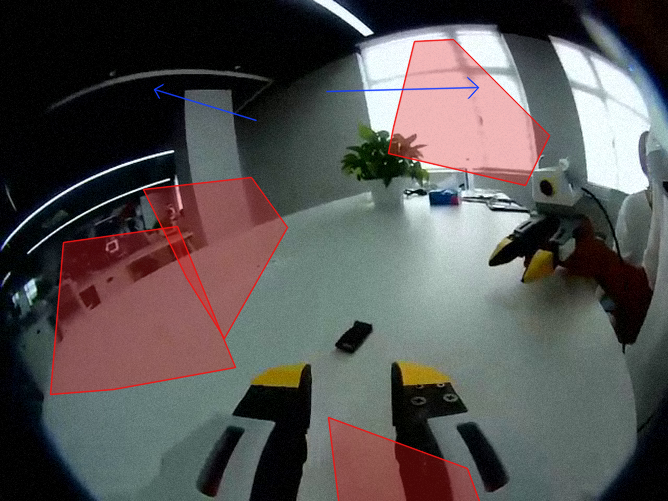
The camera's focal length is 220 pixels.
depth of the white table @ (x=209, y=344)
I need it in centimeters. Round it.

About 23 centimetres.

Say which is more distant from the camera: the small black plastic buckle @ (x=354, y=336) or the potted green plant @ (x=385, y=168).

The potted green plant.

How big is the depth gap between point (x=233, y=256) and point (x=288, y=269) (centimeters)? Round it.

About 17 centimetres.

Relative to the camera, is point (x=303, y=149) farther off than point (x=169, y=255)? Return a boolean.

False

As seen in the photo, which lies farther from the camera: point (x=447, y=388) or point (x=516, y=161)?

Point (x=516, y=161).

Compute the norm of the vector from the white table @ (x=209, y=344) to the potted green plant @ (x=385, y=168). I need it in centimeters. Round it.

About 80 centimetres.

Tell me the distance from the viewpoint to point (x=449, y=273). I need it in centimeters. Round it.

About 31 centimetres.

